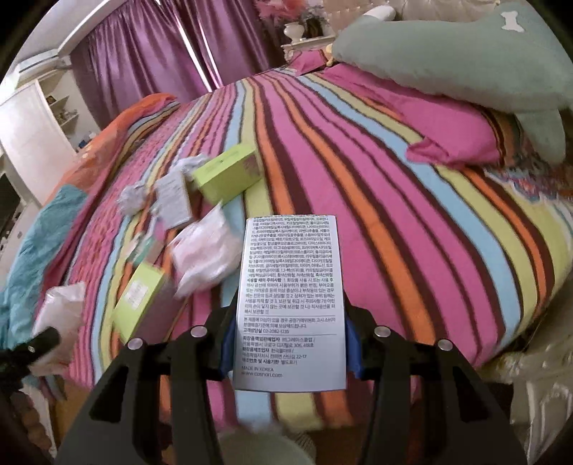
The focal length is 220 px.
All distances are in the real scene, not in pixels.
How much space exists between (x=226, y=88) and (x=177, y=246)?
1.290 metres

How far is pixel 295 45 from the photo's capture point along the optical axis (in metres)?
1.174

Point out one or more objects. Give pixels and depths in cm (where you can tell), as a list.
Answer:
- grey carton (292, 286): 9.2 cm
- white cabinet (32, 136)
- white wrapper (206, 250): 20.8 cm

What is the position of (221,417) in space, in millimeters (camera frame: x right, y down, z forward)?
(-64, 169, 142)

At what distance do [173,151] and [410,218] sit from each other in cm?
60.5

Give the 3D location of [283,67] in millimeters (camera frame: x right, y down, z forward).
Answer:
(-50, -1020, 1065)

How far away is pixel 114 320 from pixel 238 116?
1.919 ft

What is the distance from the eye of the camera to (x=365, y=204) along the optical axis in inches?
9.24

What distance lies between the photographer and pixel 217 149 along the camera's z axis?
438 mm

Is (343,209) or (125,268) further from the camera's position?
(125,268)

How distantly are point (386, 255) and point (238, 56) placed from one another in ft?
8.040

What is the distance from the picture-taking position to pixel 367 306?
0.552ft

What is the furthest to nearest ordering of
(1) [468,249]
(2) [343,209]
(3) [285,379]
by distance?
(2) [343,209], (1) [468,249], (3) [285,379]

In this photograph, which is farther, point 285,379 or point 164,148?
point 164,148

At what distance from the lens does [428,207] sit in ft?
0.680

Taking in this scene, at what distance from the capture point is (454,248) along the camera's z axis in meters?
0.170

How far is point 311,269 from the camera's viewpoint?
9.7 centimetres

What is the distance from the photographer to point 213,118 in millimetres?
626
